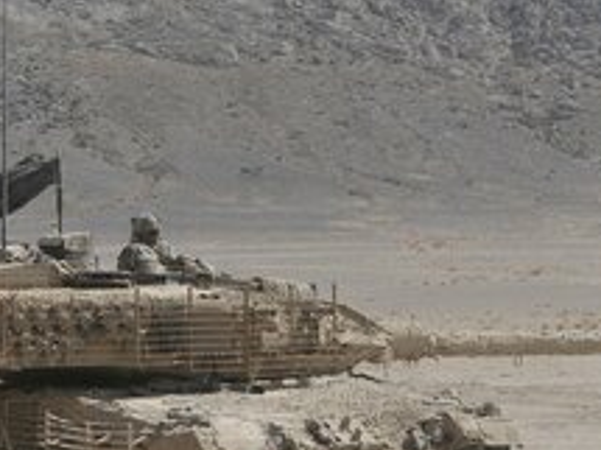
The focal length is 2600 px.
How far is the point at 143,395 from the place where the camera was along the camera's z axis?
59.2ft

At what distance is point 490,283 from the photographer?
63382 millimetres

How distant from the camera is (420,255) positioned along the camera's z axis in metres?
76.6

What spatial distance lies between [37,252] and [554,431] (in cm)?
1094

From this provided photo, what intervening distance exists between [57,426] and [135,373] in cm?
119

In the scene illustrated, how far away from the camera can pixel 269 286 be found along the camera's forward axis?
1935 centimetres

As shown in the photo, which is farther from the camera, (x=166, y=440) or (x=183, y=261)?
(x=183, y=261)

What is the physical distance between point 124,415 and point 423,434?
2292mm

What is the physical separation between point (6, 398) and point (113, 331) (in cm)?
92

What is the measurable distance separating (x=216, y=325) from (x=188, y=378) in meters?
0.43

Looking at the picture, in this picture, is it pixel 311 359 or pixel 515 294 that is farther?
pixel 515 294

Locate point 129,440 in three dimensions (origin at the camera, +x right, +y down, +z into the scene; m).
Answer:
(-1.11, 1.40, 17.00)

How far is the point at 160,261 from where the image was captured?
20.0 metres

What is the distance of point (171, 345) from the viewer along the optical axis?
18476mm

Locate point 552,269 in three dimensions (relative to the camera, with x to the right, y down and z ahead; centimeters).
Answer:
(684, 122, 7061)

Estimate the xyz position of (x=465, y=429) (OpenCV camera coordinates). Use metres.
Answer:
(1.17, 1.44, 18.47)

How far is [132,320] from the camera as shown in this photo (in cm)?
1822

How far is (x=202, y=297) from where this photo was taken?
1874 cm

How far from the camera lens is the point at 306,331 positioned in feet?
62.9

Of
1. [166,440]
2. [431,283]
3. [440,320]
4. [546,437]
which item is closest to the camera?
[166,440]

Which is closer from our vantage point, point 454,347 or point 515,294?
point 454,347

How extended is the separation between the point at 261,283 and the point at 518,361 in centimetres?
1780

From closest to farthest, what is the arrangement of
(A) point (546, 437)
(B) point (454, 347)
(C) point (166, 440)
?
(C) point (166, 440), (B) point (454, 347), (A) point (546, 437)
